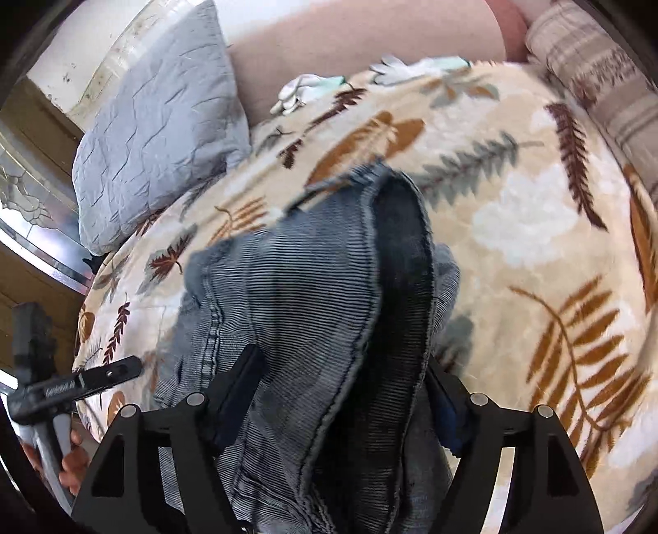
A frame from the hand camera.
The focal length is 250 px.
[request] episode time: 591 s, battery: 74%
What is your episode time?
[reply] 591 s
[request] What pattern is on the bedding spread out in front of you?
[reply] It has a print of brown, rust and grey-green leaves on a cream background.
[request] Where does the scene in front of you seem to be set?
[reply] On a bed or couch
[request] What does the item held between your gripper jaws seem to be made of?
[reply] Denim fabric
[request] Estimate depth: the grey pillow at column 161, row 123. (Unit: inches) Roughly is fine. Format: JSON
[reply] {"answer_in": 12}
